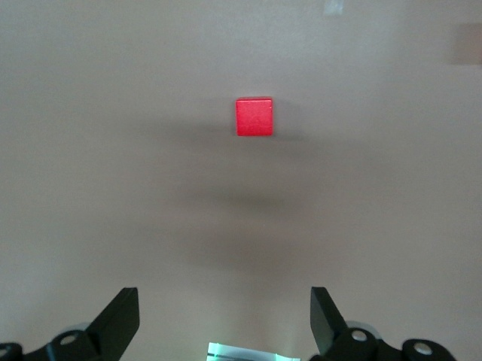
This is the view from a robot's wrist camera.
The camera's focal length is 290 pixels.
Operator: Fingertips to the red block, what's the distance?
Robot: ~0.28 m
